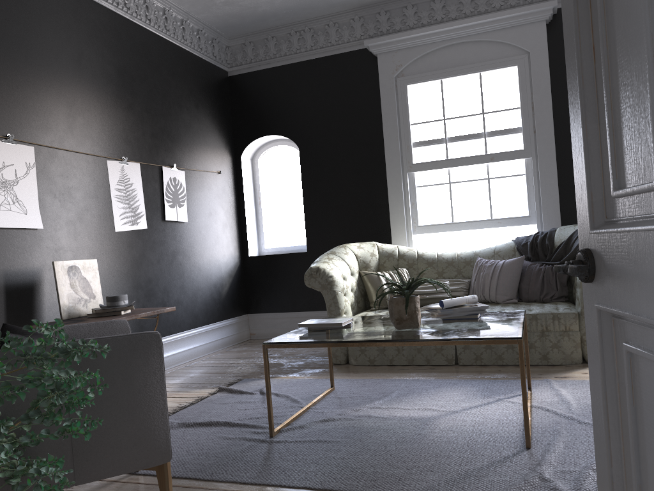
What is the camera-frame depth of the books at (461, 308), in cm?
370.9
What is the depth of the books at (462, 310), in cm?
371.3
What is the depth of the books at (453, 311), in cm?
372.6
